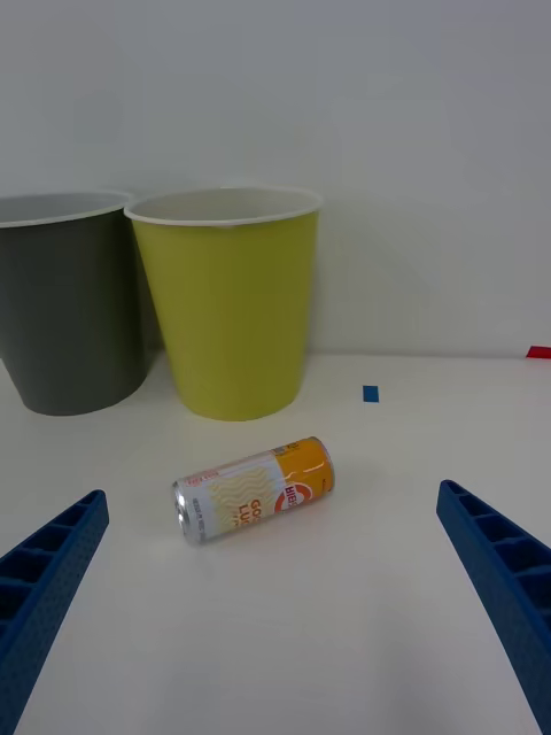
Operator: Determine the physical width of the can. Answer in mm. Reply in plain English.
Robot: About 53 mm, judging by the image.
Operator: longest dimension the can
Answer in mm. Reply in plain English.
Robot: I make the can about 134 mm.
